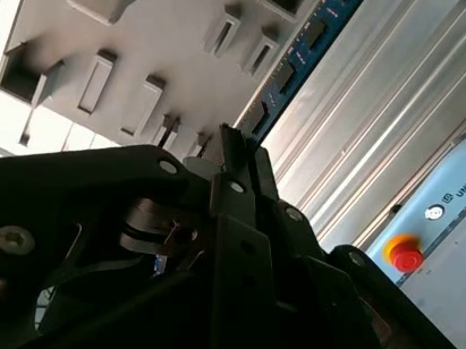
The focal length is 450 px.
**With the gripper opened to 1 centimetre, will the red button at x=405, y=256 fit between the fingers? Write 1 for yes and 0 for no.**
0

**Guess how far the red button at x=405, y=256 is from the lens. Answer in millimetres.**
425 millimetres

